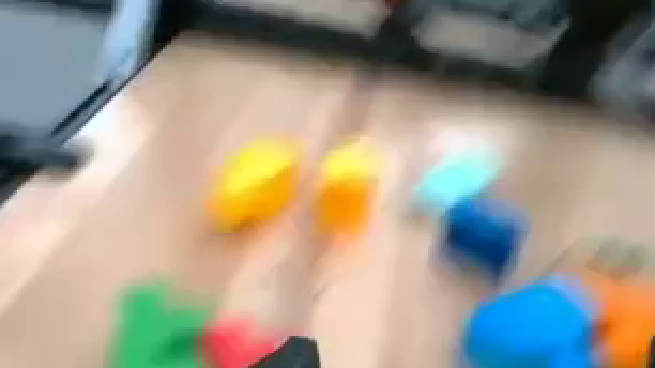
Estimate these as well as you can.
How far does the point at (x=125, y=7) sit from the point at (x=602, y=300) (cm)? Digits only.
42.3
In this picture, how far from the camera is the point at (x=593, y=244) (cm)? Digits only.
43.8
How far back from the lens is the point at (x=69, y=129) (cm)? Digits only.
48.3
